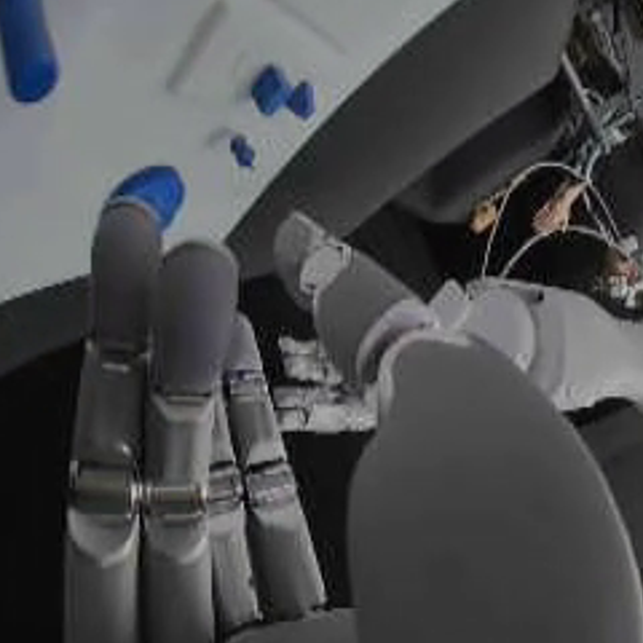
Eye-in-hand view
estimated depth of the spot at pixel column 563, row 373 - 12.2 inches.
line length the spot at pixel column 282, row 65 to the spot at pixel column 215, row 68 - 2.0 inches.
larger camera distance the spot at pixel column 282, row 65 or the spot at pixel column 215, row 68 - The spot at pixel column 282, row 65.
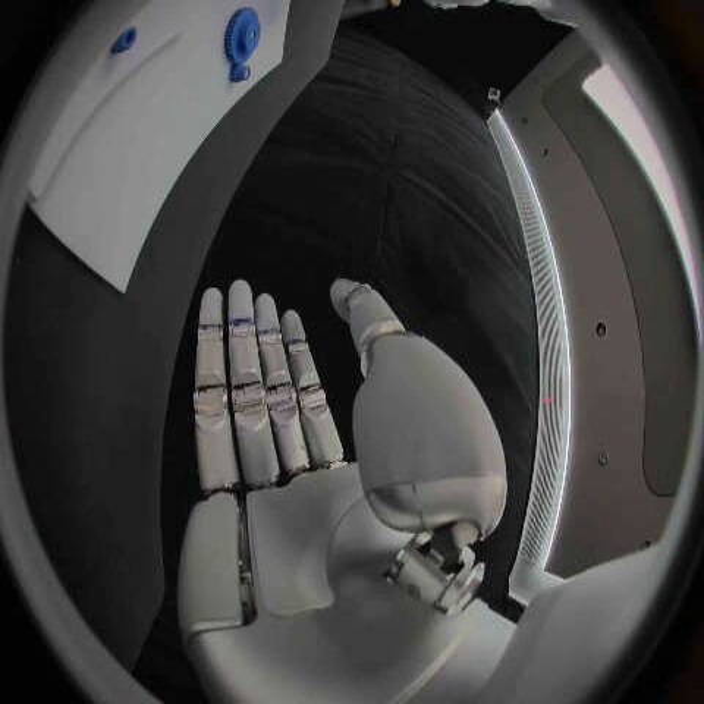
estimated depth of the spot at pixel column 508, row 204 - 48.1 inches.
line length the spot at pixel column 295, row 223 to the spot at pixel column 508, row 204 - 74.6 inches.
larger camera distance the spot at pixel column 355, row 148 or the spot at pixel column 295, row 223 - The spot at pixel column 355, row 148.
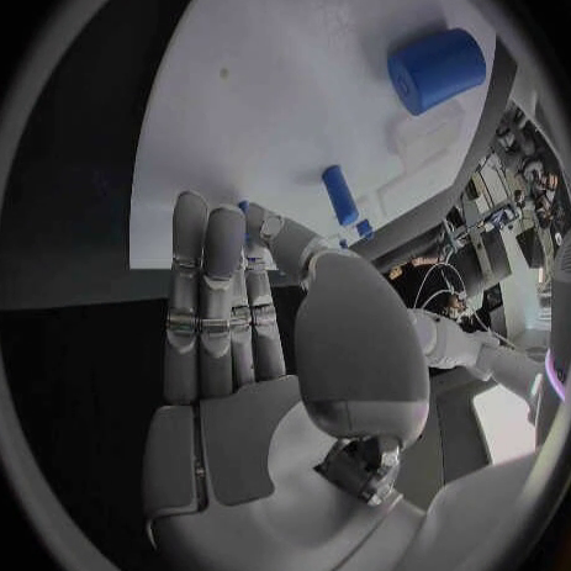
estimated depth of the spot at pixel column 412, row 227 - 16.6 inches.
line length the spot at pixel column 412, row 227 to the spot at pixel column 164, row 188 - 23.4 inches.
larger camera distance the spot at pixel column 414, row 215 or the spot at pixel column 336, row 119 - The spot at pixel column 414, row 215.
